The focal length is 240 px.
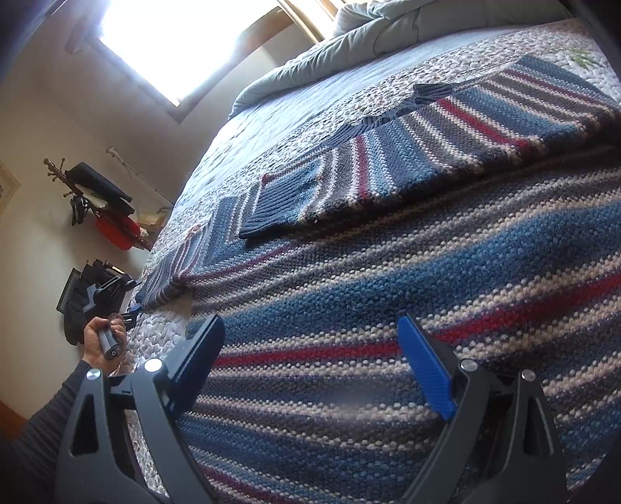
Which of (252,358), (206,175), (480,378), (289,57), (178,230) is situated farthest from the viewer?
(289,57)

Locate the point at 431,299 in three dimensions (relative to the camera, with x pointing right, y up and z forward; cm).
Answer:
(5.8, -2.1, 10.4)

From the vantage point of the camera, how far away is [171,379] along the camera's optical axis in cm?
6.2

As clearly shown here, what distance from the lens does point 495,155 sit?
10.5 cm

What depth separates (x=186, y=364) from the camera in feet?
0.231

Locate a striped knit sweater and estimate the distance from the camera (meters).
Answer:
(388, 279), 0.127 meters

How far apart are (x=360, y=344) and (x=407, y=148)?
0.533 ft

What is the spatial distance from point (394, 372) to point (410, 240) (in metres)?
0.075

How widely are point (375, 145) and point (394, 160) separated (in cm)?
4.7

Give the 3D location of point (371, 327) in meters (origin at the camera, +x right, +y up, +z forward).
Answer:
(0.031, -0.038, 0.118)

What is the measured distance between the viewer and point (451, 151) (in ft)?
0.469

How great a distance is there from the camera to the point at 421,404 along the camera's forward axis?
0.251 ft

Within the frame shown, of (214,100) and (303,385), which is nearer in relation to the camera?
(303,385)

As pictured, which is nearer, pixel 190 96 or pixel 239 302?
pixel 239 302

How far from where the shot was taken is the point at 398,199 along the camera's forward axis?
146 mm

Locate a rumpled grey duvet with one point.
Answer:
(348,46)

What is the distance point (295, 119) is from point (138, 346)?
0.657 m

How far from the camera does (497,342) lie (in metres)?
0.069

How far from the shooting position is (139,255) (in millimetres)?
1860
